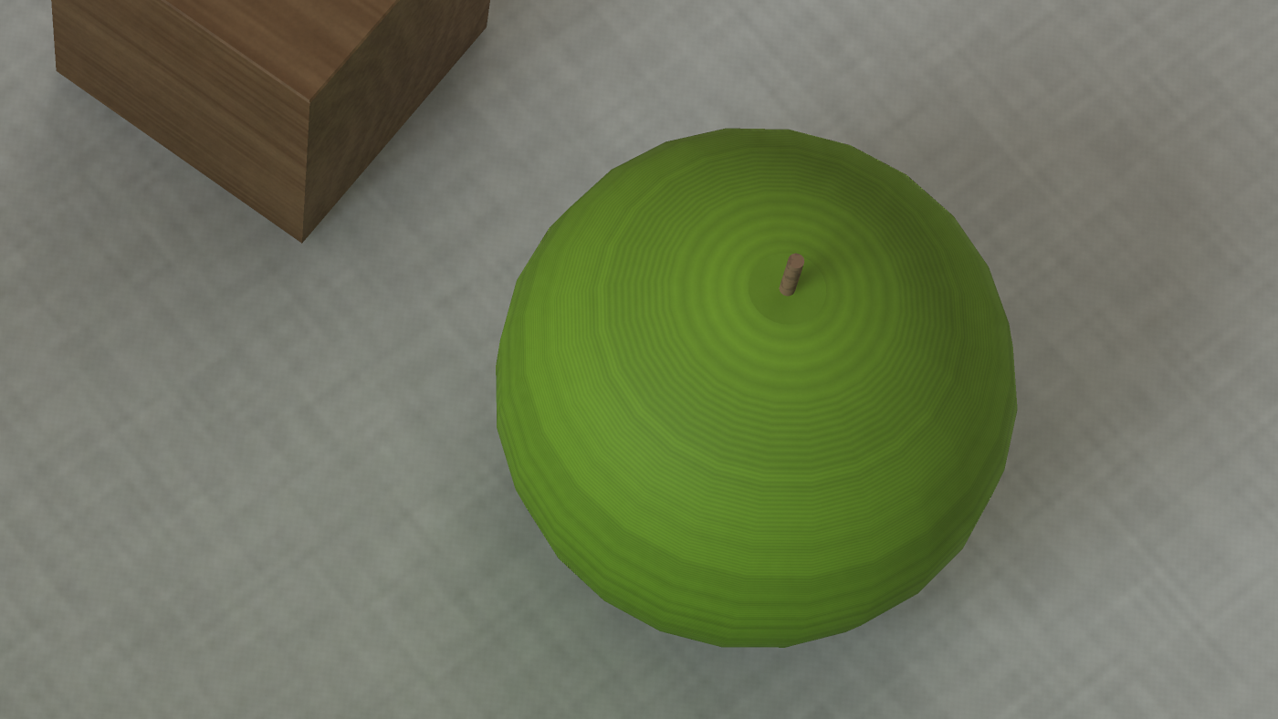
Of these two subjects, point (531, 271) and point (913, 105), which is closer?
point (531, 271)

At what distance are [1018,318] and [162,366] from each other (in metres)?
0.149

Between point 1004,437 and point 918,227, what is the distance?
37 mm

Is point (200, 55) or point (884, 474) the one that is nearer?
point (884, 474)

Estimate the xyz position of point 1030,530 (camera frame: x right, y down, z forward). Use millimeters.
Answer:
(67, 29, 696)

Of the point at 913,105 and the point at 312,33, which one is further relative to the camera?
the point at 913,105

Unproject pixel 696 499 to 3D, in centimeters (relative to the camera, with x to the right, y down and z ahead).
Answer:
(0.9, 2.1, 62.2)

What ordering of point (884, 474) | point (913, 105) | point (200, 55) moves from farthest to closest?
point (913, 105) → point (200, 55) → point (884, 474)

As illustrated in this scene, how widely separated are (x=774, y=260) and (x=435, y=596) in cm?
9.5

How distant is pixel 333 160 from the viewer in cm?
68.8

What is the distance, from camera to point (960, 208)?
0.719 m

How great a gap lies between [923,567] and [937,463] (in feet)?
0.068

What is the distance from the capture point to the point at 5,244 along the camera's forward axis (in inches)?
27.50

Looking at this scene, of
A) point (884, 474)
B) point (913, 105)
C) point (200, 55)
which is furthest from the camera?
point (913, 105)

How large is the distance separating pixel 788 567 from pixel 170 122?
0.475ft

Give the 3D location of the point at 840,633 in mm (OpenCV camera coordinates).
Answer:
(33, 45, 660)

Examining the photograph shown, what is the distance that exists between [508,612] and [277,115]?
9.2 cm

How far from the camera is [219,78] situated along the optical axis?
0.670 metres

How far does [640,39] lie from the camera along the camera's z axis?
726 millimetres

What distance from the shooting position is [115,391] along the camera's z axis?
0.690 metres

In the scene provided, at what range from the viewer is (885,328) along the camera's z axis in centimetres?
62.5

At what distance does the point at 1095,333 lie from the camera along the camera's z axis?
71.2cm

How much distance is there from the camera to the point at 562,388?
2.069 ft
